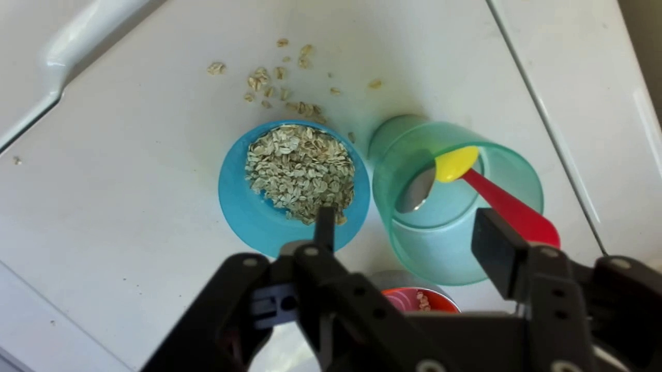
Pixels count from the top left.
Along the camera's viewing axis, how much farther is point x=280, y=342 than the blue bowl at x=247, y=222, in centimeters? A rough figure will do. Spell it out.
ten centimetres
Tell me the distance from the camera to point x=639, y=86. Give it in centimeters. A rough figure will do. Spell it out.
thirty-three centimetres
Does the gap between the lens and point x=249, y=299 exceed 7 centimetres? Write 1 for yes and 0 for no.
1
